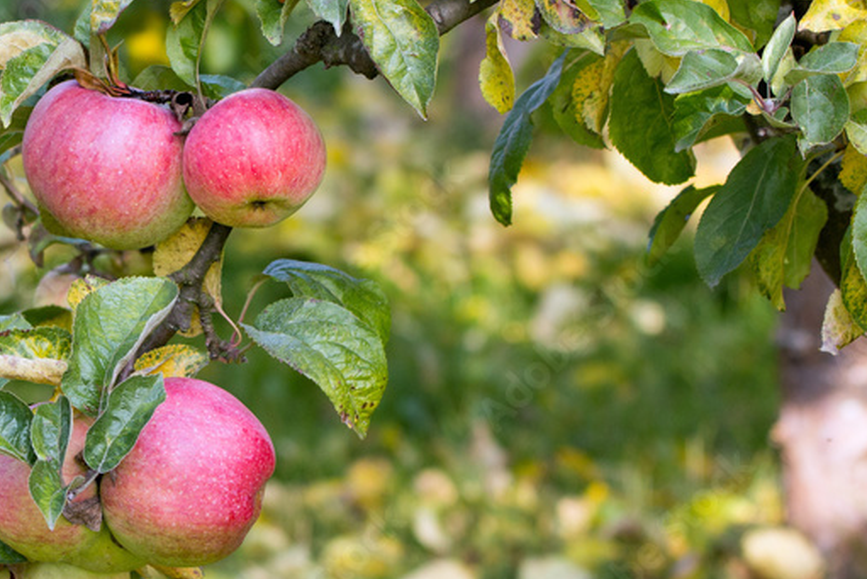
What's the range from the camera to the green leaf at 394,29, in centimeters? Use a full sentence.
Relative to the camera, the green leaf at 394,29 sits at a depth of 92.4 cm.
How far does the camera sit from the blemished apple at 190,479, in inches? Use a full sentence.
The blemished apple at 190,479 appears at a camera distance of 34.2 in.
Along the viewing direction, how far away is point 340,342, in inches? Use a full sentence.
From the viewpoint of this photo, point 340,342 is 37.0 in away.
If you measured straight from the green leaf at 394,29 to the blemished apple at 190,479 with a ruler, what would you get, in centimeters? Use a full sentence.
Taking depth into account, the green leaf at 394,29 and the blemished apple at 190,479 are 21.8 cm apart.
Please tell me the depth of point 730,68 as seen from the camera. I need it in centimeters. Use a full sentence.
Looking through the camera, point 730,68 is about 89.3 cm away.
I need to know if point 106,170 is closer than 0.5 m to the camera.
no
